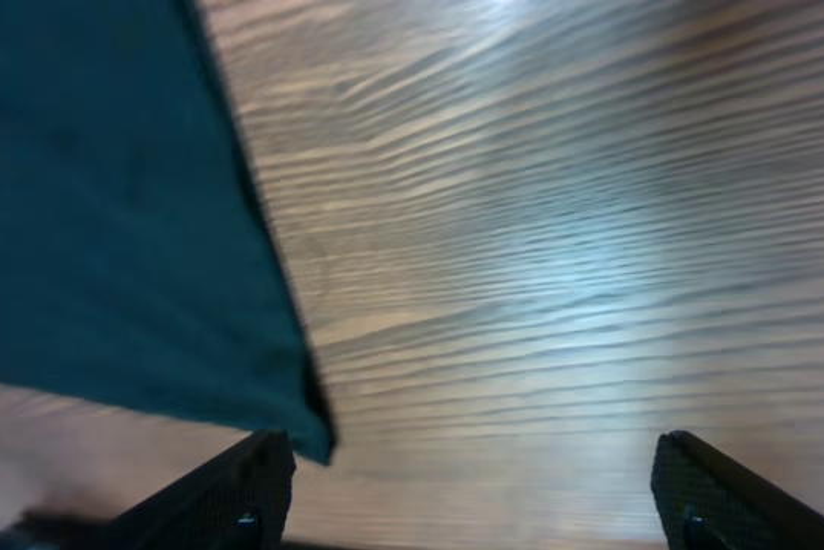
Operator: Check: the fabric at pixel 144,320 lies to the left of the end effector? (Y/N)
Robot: Y
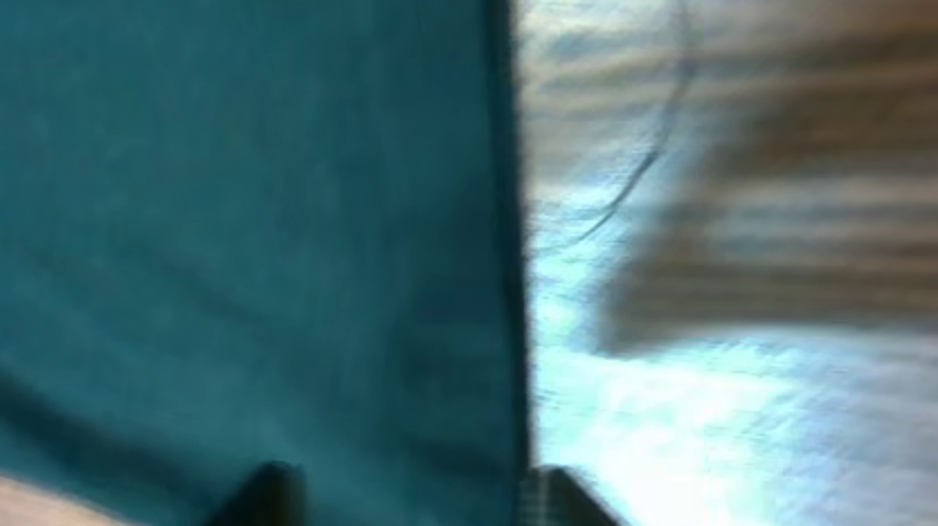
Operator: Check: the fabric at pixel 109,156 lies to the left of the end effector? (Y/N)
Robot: Y
